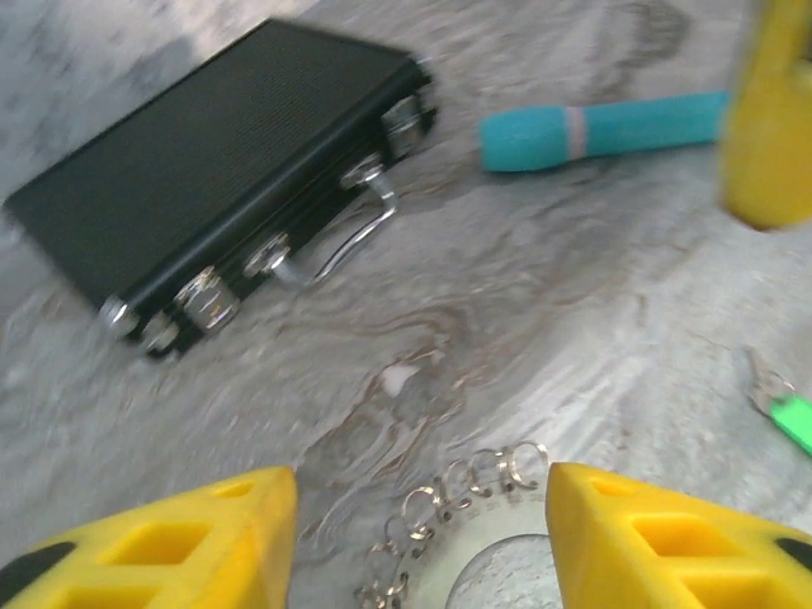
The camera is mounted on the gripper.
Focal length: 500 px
Question: To approach the teal pen-like cylinder at pixel (537, 138) from the side facing the metal handle at pixel (272, 259), do I come in from the right or left, in the camera view?
Answer: left

Question: In a mirrored copy of this image, which would be further left, the teal pen-like cylinder at pixel (537, 138) or the metal handle at pixel (272, 259)?
Answer: the teal pen-like cylinder

